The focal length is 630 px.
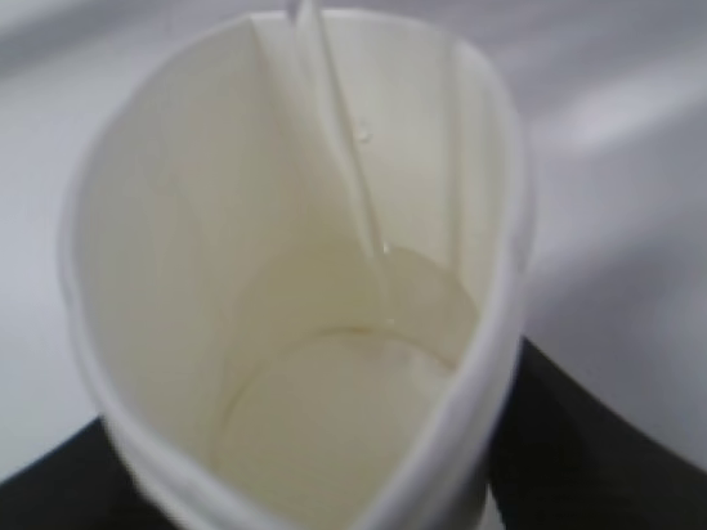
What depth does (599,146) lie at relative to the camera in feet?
0.723

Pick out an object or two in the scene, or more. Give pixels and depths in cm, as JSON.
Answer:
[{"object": "cup", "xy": [290, 336], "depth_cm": 17.9}]

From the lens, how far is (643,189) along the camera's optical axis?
0.204 meters

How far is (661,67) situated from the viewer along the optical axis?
23.5 centimetres

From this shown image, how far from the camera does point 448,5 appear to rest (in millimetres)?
298

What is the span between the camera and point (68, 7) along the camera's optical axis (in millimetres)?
420

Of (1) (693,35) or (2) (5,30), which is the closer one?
(1) (693,35)

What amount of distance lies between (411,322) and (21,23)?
39.0 cm

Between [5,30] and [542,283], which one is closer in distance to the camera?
[542,283]

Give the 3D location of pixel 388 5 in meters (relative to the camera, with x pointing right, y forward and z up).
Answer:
(0.017, 0.312, 0.130)

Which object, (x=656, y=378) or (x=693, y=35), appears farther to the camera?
(x=693, y=35)

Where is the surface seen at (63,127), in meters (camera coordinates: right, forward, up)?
(-0.149, 0.325, 0.071)

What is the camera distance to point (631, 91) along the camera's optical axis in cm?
23.2

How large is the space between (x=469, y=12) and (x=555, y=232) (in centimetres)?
13.9

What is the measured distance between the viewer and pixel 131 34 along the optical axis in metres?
0.370

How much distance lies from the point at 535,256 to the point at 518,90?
0.084 metres

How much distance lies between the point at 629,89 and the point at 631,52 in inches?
0.87

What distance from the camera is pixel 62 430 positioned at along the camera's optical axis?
0.209m
